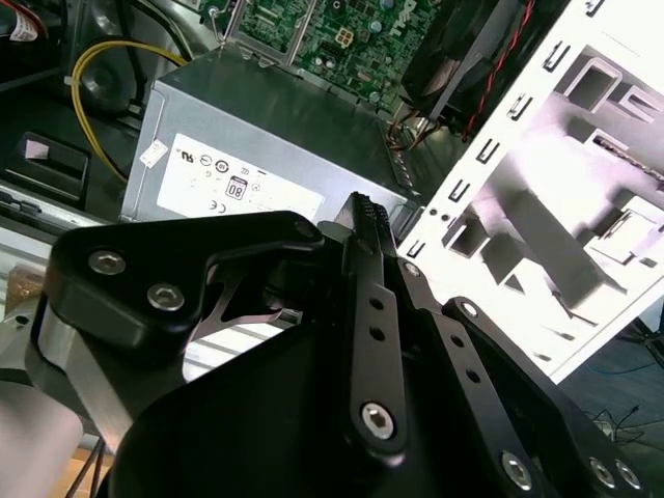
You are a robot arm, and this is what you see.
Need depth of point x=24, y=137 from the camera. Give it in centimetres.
19.7cm
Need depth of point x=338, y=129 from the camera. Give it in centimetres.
25.4cm
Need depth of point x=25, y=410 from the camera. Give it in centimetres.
36.9cm
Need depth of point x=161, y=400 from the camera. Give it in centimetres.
6.2cm
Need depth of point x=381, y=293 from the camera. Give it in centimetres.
9.7cm
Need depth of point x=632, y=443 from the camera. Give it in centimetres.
205.0cm
